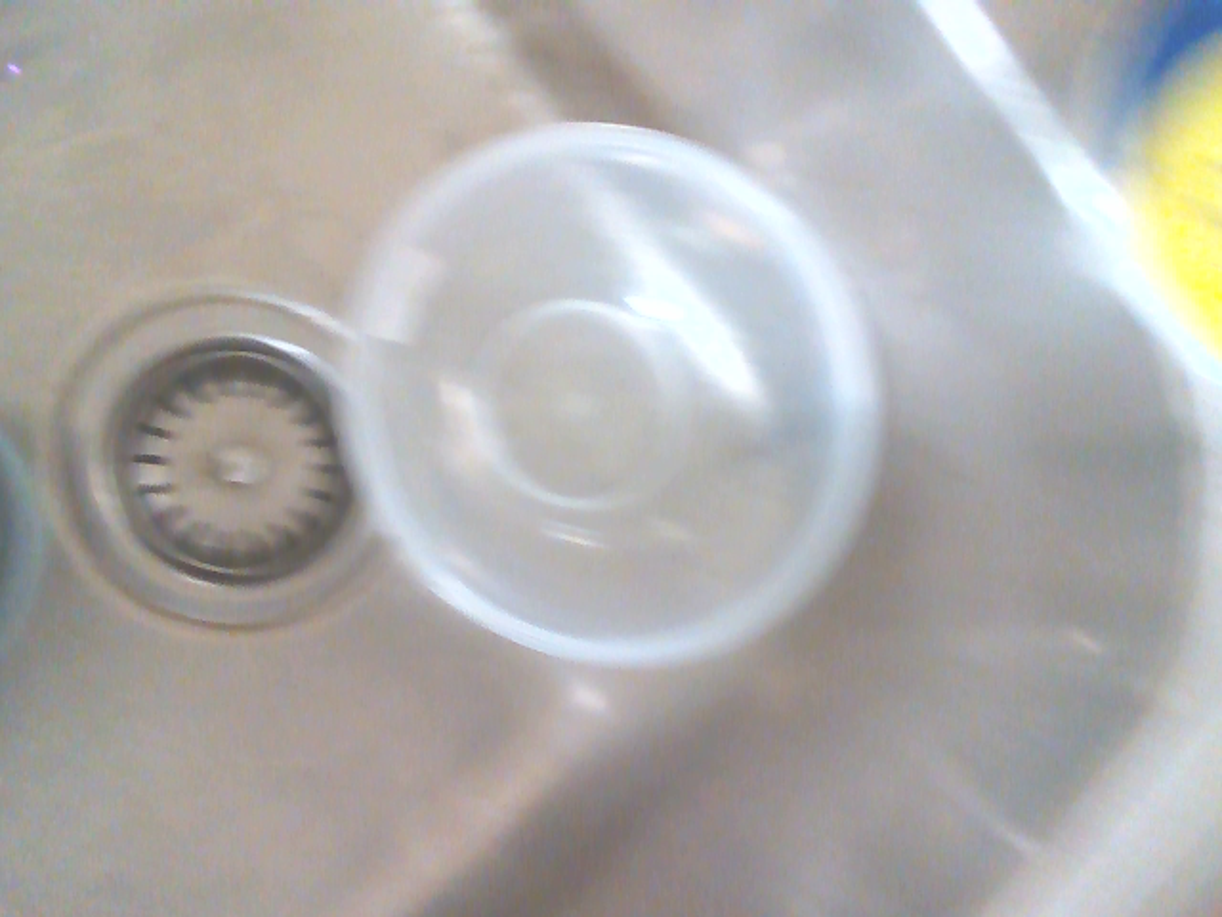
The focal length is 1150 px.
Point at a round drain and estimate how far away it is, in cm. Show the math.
Location: (231, 472)
Opposite edges: (199, 347), (259, 582)
Size in pixels = √((259 - 199)² + (582 - 347)²) = 243 px
Actual size ≈ 8.7 cm
Depth = focal length × actual size / size in pixels = 1150 × 8.7 / 243 = 41.2 cm
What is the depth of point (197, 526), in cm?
41.7
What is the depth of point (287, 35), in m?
0.429
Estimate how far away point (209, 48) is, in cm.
42.2
